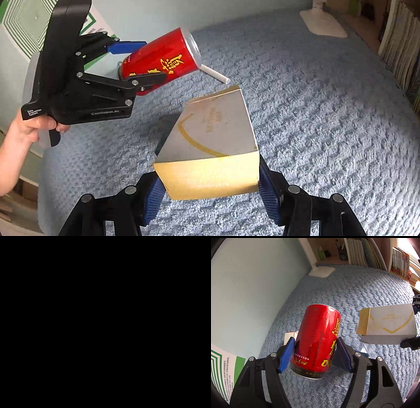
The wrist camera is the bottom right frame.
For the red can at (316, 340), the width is 0.055 metres.
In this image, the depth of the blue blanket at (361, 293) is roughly 0.277 metres.
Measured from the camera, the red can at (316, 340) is 0.095 metres away.
